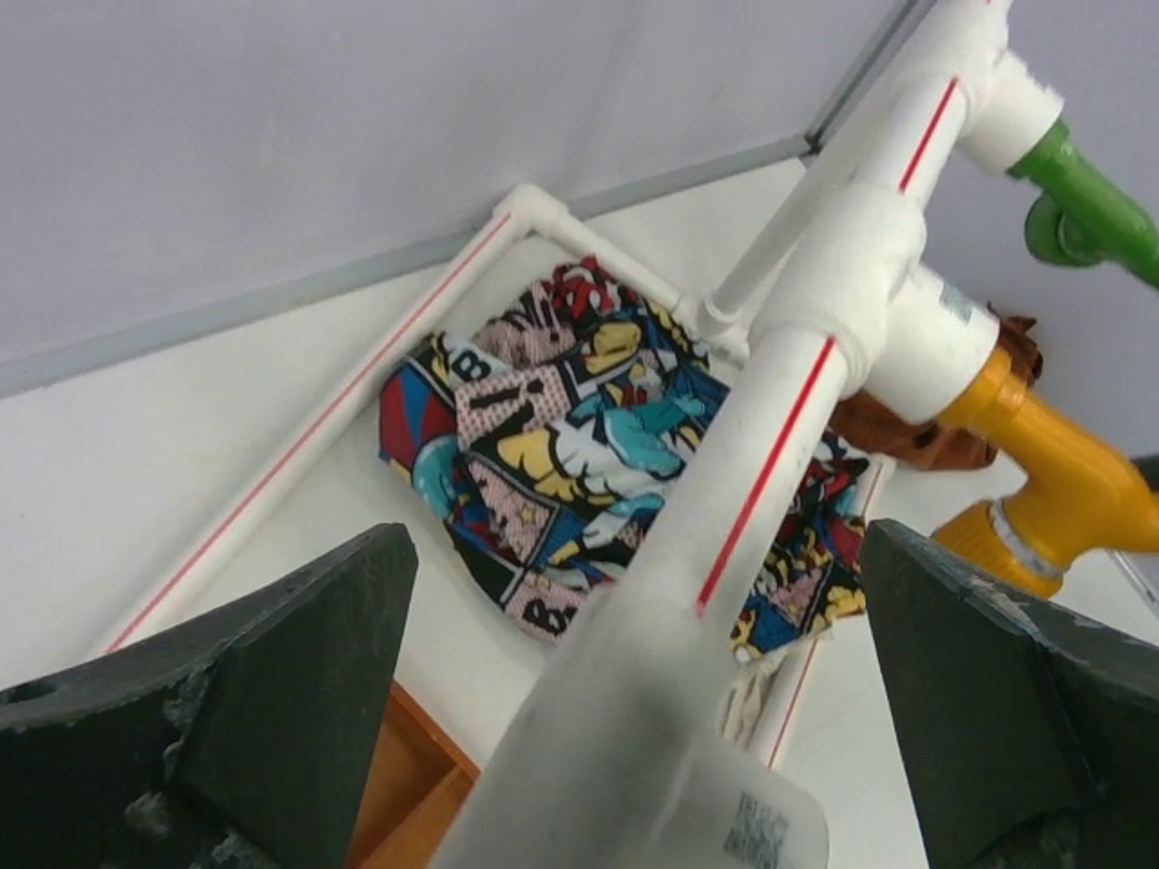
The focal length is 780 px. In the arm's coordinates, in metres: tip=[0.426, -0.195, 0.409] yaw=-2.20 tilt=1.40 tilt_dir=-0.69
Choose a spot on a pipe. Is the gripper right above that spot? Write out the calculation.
Pipe: at (736, 471)
Spot straight below the gripper: (441, 765)
Offset right in the picture ≈ 0.026 m
Offset up in the picture ≈ 0.021 m
Picture right, in the arm's axes = (cos(yaw), sin(yaw)) = (cos(-2.20), sin(-2.20)) = (-0.589, -0.808)
Picture up, in the arm's axes = (-sin(yaw), cos(yaw)) = (0.808, -0.589)
Move = offset right * picture right + offset up * picture up = 0.026 * (-0.589, -0.808) + 0.021 * (0.808, -0.589) = (0.002, -0.033) m
Goal = tip + move = (0.426, -0.195) + (0.002, -0.033) = (0.428, -0.228) m
Length of the move = sqrt(0.002^2 + (-0.033)^2) = 0.033 m
Lined up (within 0.02 m)? 0.033 >= 0.02, so no
